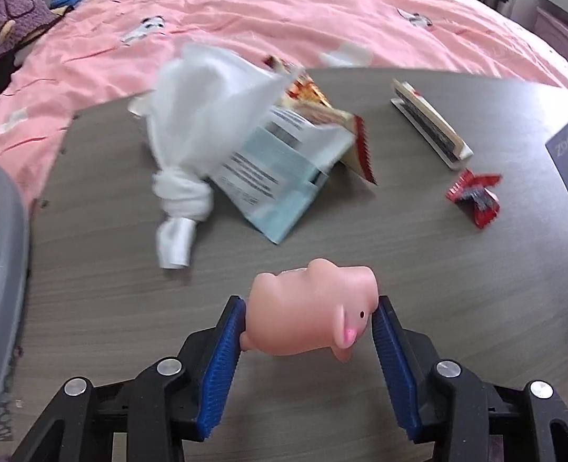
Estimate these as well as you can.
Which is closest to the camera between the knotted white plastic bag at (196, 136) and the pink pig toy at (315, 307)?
The pink pig toy

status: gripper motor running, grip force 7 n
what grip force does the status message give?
7 n

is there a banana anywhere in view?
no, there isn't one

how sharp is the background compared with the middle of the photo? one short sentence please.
the things further back look a bit blurry with purple fringes, while the middle is clearer.

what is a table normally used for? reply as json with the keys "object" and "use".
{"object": "table", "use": "holding things up on a flat surface"}

